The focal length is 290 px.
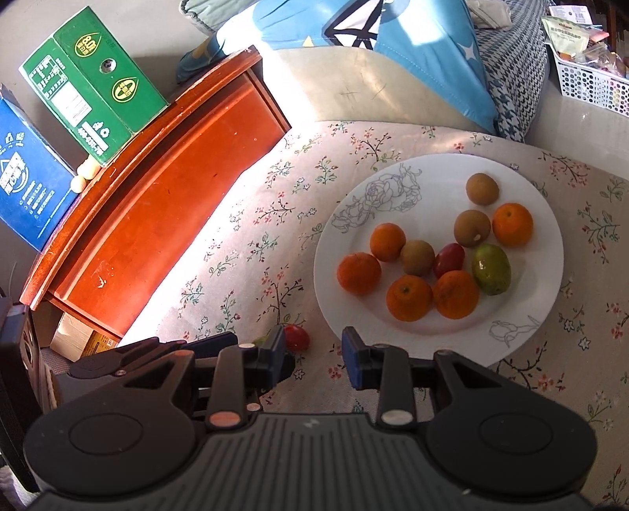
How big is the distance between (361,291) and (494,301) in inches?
3.84

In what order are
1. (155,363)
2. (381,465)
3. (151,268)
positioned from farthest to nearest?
1. (151,268)
2. (155,363)
3. (381,465)

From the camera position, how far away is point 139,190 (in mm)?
332

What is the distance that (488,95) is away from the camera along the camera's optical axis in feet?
0.741

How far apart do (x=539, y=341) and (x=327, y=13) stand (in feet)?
1.185

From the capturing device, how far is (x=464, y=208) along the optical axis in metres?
0.218

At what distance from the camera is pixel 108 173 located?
28.2 centimetres

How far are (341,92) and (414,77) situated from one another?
116 millimetres

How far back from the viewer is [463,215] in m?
0.192

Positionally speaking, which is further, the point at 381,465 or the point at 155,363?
the point at 155,363

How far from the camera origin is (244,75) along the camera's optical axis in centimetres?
36.8

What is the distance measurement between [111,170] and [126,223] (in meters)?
0.078

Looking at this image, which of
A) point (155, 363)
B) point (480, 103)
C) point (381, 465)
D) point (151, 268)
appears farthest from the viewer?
point (151, 268)

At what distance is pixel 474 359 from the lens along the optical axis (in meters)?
0.151

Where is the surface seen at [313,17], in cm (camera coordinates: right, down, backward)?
(0.4, -28.1, -24.5)

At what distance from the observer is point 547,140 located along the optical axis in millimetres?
603

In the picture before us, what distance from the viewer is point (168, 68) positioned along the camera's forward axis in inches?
22.06

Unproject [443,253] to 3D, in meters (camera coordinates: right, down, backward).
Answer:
(0.094, -0.007, -0.191)

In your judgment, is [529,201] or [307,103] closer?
[529,201]

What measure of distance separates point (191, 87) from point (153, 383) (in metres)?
0.378

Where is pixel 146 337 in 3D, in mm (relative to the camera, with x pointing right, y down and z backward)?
(-219, 98, -339)

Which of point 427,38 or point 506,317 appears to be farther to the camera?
point 427,38
